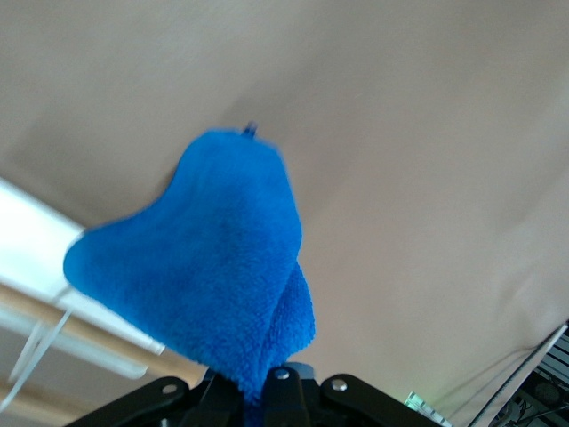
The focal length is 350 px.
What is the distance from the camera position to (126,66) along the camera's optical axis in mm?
304

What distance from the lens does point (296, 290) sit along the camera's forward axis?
0.17 meters

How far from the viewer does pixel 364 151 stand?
0.42m

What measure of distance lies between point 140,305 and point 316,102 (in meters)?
0.28

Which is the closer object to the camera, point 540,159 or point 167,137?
point 167,137

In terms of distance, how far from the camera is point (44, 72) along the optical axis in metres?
0.28

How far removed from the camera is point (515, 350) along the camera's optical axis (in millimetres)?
648

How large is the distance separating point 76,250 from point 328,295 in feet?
0.96

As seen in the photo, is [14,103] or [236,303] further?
[14,103]

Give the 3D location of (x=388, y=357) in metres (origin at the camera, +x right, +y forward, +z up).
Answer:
(0.155, 0.523, -0.213)

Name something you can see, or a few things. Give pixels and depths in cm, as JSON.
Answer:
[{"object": "plush bright blue cloth", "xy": [208, 286], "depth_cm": 17.9}]

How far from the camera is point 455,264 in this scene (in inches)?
20.73

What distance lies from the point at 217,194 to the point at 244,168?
37mm

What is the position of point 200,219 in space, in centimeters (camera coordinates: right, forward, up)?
(-8.3, 33.1, -0.2)

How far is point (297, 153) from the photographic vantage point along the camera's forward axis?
15.16 inches

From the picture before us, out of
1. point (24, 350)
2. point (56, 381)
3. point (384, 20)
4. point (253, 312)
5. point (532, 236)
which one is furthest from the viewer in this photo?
point (532, 236)

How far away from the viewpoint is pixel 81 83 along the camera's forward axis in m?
0.29

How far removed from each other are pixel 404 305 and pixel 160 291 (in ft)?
1.32
